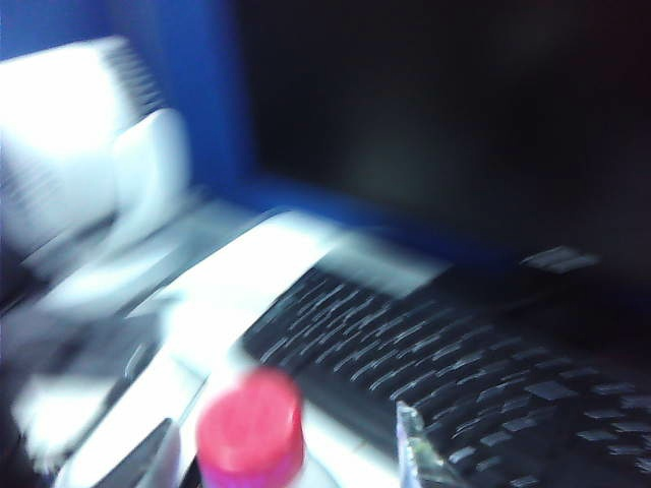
To get the keyboard at pixel [519, 416] out of the picture by the longest sideways route, do I slide it left or right?
(A) left
(B) right
(A) left
If only the left half of the picture were kept, would the part of the keyboard at pixel [519, 416] be cropped out?
(A) no
(B) yes
(B) yes
